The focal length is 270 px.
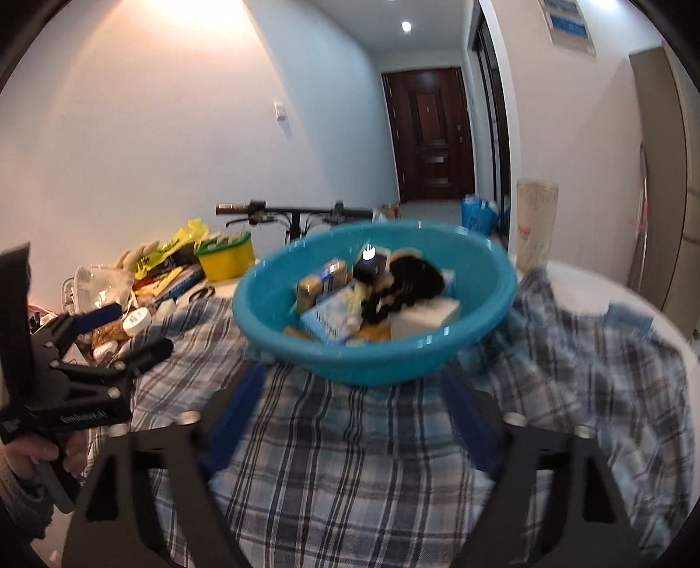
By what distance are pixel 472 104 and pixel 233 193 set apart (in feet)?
10.628

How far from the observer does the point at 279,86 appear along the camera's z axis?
3.745ft

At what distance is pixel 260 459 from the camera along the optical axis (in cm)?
20.9

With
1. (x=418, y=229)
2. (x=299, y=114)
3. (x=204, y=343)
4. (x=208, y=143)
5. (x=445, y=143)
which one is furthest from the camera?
(x=445, y=143)

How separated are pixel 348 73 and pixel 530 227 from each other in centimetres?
257.3

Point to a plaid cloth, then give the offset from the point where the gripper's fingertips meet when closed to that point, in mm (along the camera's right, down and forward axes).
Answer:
(372, 471), offset (19, 116, 62)

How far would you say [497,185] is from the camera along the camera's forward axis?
8.082ft

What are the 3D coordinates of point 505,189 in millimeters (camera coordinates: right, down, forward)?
(1491, -979, 2121)

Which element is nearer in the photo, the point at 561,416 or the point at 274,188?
the point at 561,416

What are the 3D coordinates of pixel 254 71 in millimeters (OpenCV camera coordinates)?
(-470, -1101, 944)

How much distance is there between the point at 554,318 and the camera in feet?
0.922

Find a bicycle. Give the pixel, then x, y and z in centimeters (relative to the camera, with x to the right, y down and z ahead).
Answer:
(293, 214), at (-16.8, -23.4, 78.3)

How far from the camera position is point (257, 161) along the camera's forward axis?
1103 mm

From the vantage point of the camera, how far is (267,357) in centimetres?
31.8

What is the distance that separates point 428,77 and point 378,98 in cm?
93.7

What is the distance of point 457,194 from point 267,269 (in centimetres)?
403.7

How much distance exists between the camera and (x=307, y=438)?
0.229 m

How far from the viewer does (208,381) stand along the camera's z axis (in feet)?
0.996

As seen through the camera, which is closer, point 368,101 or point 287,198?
point 287,198
